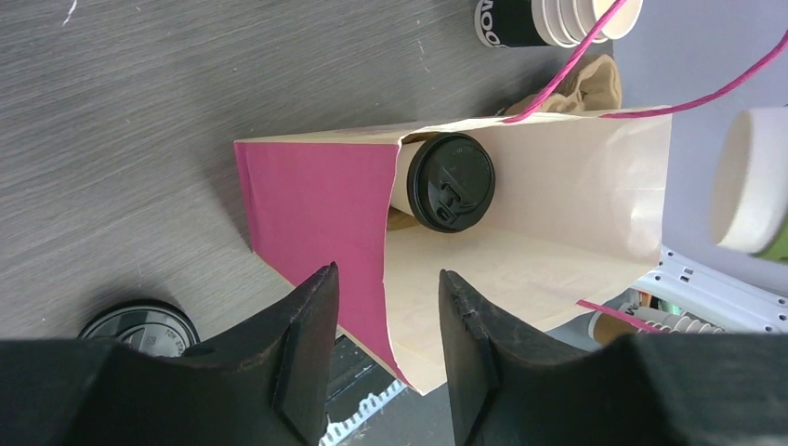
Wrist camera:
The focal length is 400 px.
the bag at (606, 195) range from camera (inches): 11.5
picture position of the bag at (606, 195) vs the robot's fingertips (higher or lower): higher
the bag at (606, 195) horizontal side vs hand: right
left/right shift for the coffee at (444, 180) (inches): right by 1.7
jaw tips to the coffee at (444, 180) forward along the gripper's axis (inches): 5.9
